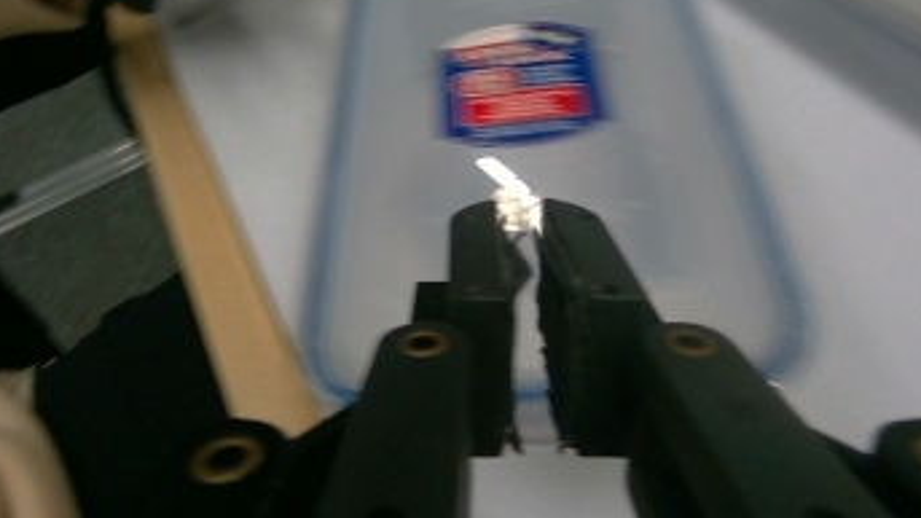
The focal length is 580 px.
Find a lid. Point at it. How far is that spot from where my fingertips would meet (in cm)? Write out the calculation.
Where the fingertips would meet: pixel (517, 262), depth ≈ 11.2 cm
Lid: pixel (535, 68), depth ≈ 28.9 cm
Ahead = object depth − fingertip depth = 28.9 − 11.2 = 17.7 cm
Right of the fingertips ≈ 2.3 cm
Down from the fingertips ≈ -8.3 cm
Straight-line distance = √(ahead² + right² + down²) = √(17.7² + 2.3² + (-8.3)²) = 19.7 cm
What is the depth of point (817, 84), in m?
0.264
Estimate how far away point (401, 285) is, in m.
0.234
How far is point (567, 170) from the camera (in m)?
0.254
